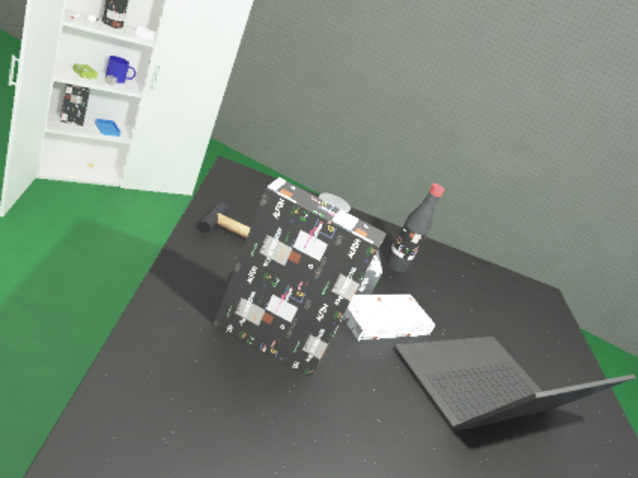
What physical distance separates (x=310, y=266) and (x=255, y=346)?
0.645 feet

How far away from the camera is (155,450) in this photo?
76.4cm

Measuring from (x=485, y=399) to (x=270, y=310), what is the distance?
46.6 cm

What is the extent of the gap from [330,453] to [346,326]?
12.63 inches

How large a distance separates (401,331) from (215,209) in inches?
18.96

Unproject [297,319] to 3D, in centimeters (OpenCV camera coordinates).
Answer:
(-3.5, 13.3, 95.1)

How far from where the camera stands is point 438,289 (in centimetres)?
142.3

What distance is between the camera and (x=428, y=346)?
1.177 m

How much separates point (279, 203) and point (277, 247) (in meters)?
0.073

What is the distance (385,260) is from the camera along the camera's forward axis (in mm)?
1432

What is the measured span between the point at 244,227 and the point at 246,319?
329 mm

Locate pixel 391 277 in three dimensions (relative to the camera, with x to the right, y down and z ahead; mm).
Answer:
(177, 93, 1384)

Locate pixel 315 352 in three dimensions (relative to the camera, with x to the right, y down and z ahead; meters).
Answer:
(-0.005, 0.191, 0.965)

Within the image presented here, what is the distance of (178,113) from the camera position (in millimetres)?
2846

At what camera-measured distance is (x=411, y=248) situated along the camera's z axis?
1.385 metres

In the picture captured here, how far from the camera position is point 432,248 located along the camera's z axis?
1.606 meters

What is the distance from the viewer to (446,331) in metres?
1.274

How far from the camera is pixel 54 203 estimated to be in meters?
2.649
